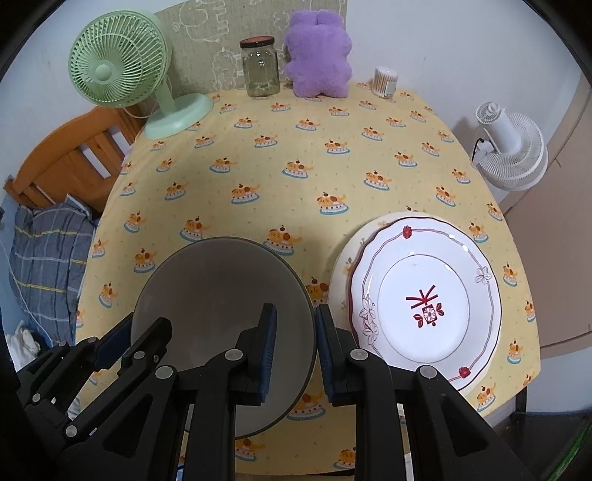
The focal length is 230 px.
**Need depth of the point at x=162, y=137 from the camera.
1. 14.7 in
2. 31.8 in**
1

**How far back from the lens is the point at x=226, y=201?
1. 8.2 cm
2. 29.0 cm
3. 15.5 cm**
2

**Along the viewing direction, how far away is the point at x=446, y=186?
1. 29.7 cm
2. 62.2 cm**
1

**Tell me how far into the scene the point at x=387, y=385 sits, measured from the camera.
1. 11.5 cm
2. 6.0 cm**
2

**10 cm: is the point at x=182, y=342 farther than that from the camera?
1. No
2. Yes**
2

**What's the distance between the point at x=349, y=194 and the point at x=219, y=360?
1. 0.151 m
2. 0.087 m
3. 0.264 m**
3

